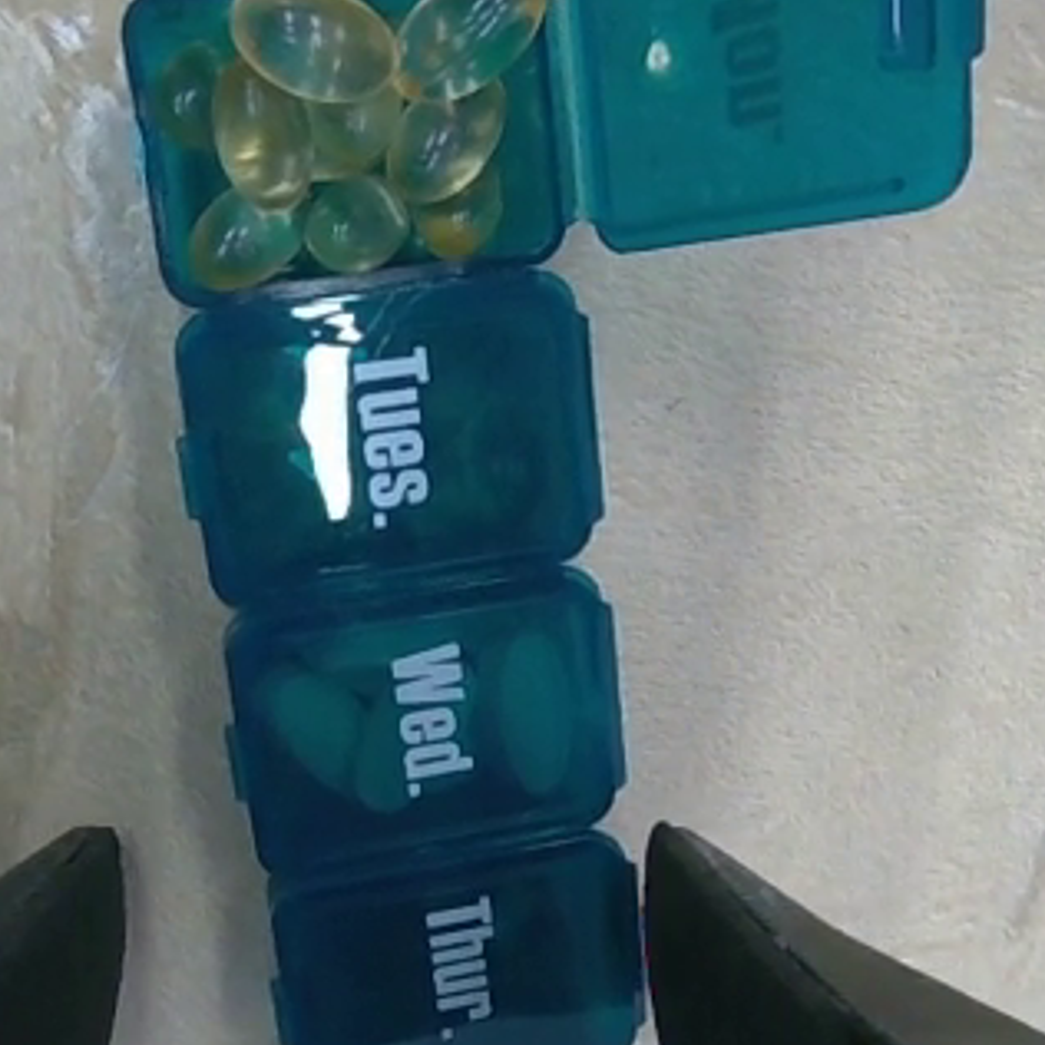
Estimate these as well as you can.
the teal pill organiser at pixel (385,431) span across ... 0.026 meters
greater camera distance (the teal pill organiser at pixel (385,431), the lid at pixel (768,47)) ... the teal pill organiser
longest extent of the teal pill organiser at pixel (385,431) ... 0.039 meters
